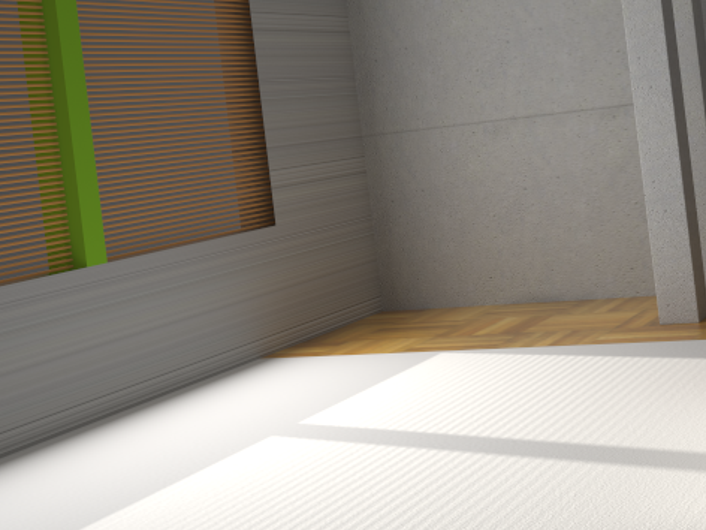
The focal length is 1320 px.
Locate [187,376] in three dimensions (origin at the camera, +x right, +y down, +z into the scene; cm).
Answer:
(-78, 52, 655)

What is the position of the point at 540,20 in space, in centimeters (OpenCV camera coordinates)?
(108, -141, 750)

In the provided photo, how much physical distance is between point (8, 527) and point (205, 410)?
1543 millimetres

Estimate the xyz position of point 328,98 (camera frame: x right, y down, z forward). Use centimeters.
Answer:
(-15, -99, 785)

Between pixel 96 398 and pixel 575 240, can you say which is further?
pixel 575 240

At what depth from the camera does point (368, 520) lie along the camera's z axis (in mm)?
3902

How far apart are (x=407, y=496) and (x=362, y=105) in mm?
4391

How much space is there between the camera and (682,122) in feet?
20.9

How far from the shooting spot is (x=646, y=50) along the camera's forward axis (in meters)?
6.27

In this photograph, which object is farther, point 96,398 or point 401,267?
point 401,267

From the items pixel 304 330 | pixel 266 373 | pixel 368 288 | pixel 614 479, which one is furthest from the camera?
pixel 368 288

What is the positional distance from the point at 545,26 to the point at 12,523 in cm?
433

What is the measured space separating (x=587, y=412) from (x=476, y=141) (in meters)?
3.24

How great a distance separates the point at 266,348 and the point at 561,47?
7.77 feet

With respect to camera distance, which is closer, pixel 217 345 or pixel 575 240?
pixel 217 345

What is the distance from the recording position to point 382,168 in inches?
320

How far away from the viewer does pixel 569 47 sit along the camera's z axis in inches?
293

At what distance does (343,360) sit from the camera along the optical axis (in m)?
6.69

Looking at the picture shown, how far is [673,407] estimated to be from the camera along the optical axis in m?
4.71

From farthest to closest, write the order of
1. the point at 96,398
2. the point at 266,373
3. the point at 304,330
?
the point at 304,330, the point at 266,373, the point at 96,398

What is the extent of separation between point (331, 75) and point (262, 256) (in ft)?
4.43

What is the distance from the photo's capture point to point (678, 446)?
4189 mm

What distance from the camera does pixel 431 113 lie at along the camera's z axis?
26.0ft
